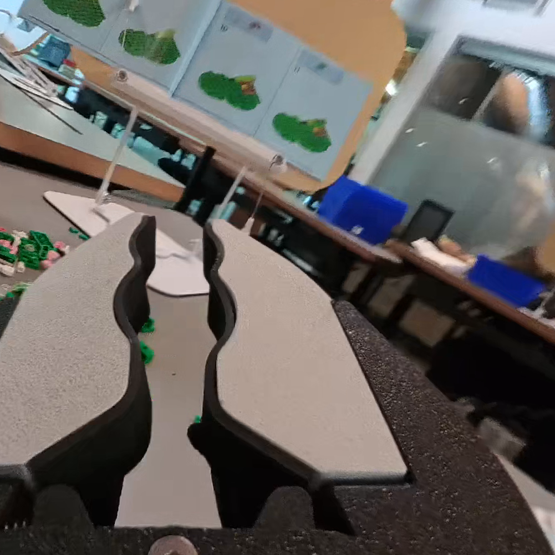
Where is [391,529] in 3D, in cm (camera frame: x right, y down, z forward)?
(1.3, 3.2, 6.3)

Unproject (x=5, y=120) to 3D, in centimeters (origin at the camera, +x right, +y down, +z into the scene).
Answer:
(-35.6, -20.5, 50.8)

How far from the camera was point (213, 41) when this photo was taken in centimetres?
47.6

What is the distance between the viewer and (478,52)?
3.901m

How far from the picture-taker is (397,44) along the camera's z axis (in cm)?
54.1

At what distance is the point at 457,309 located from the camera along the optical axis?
1.671 meters

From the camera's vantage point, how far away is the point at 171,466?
235 mm

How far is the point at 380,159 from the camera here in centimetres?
409.9

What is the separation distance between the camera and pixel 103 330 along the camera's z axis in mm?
81

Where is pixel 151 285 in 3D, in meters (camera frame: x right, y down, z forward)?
(-0.129, 0.007, 0.426)

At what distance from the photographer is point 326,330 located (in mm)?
92

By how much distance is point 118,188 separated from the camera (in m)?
0.706

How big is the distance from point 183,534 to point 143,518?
17.2 cm
